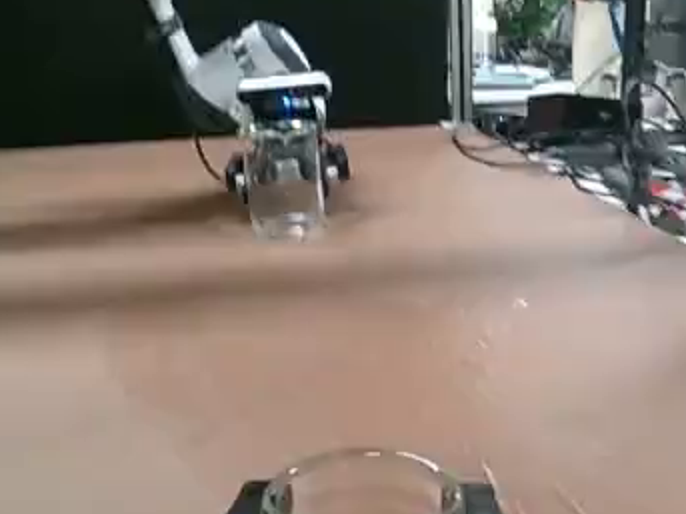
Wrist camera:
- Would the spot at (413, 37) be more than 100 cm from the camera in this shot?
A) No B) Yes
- B
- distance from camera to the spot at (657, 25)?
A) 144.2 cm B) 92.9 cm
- A
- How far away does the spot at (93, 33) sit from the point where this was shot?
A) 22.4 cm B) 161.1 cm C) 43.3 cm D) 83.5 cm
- B
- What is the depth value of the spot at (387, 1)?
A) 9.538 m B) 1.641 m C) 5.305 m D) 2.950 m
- B
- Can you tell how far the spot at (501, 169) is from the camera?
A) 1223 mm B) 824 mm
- A
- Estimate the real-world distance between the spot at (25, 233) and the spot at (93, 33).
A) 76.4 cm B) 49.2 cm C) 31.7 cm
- A
